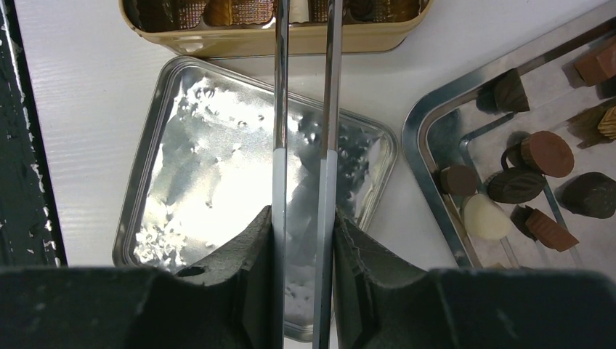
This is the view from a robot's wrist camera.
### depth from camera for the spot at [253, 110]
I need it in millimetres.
The estimated depth of the spot at [253, 110] from the camera is 238 mm.

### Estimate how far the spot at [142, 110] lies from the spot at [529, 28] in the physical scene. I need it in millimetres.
Taking depth into account, the spot at [529, 28] and the spot at [142, 110] are 294 mm apart.

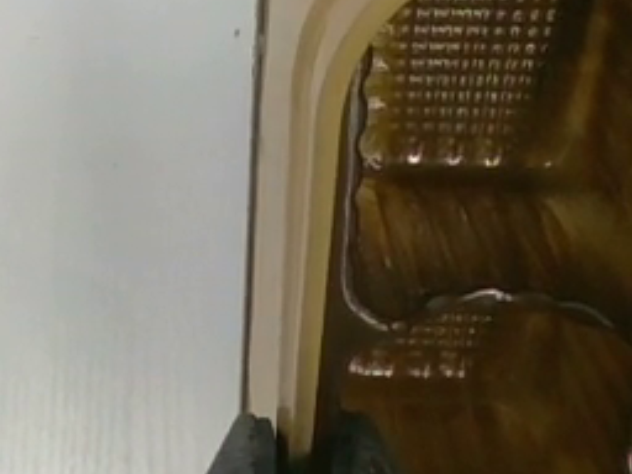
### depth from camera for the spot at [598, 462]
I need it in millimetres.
The estimated depth of the spot at [598, 462] from the camera is 191 mm.

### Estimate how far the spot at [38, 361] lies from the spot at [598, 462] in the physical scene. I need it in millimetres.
Taking depth into account, the spot at [598, 462] and the spot at [38, 361] are 172 mm apart.

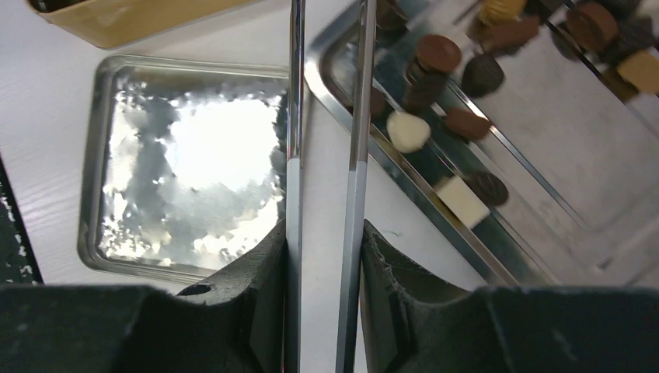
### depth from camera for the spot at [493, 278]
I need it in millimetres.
The estimated depth of the spot at [493, 278] from the camera is 257 mm.

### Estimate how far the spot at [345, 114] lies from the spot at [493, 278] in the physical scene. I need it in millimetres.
Taking depth into account, the spot at [493, 278] and the spot at [345, 114] are 171 mm apart.

